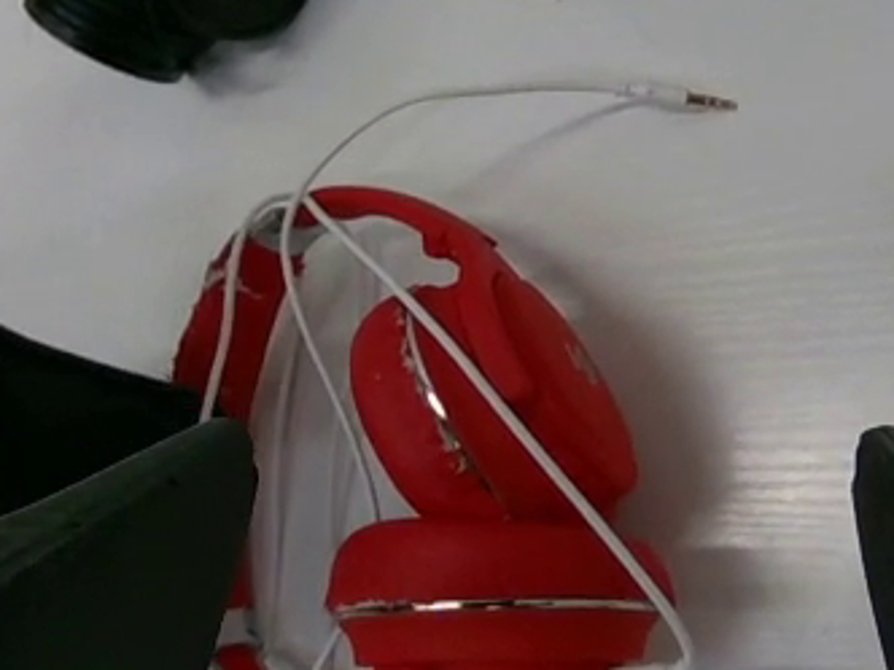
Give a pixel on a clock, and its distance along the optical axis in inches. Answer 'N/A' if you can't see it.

N/A

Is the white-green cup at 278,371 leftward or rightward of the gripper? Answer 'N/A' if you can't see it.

N/A

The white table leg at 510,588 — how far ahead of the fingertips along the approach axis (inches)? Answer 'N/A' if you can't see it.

N/A

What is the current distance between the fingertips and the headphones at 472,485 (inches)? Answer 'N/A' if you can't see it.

4.7 in

